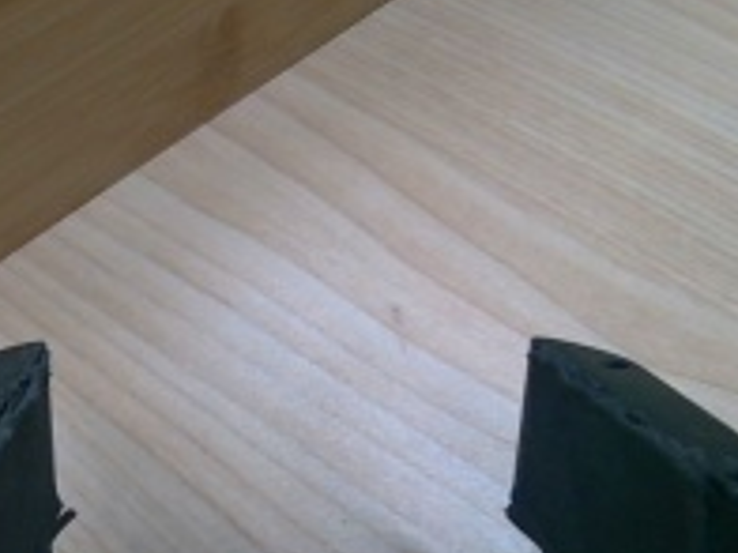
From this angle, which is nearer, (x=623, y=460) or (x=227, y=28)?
(x=623, y=460)

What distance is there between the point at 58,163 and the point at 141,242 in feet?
0.067

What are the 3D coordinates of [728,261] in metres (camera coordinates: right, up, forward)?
(0.064, 0.002, 0.163)

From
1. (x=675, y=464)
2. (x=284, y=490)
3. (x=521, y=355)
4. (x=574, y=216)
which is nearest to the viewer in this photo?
(x=675, y=464)

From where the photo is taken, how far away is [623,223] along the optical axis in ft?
0.544

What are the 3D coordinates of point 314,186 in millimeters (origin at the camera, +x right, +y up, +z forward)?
(-11, 17, 162)

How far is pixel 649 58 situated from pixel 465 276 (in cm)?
7.8

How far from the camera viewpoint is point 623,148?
178 mm

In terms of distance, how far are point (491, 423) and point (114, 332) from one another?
64 millimetres

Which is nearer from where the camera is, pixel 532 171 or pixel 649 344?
pixel 649 344

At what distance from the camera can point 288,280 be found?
0.147 meters

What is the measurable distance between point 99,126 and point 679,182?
4.40 inches

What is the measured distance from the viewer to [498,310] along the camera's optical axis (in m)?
0.149

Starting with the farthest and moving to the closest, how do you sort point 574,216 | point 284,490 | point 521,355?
1. point 574,216
2. point 521,355
3. point 284,490

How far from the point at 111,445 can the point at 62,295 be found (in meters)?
0.031

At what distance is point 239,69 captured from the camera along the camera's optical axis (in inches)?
6.60

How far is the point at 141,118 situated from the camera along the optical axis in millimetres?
151

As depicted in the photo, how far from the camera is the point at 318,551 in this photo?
118mm

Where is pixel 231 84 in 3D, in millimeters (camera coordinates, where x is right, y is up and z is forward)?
(-29, 39, 169)

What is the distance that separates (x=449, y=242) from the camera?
0.157 meters

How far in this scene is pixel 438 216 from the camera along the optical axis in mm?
161

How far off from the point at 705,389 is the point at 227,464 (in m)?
0.080

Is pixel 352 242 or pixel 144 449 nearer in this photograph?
pixel 144 449
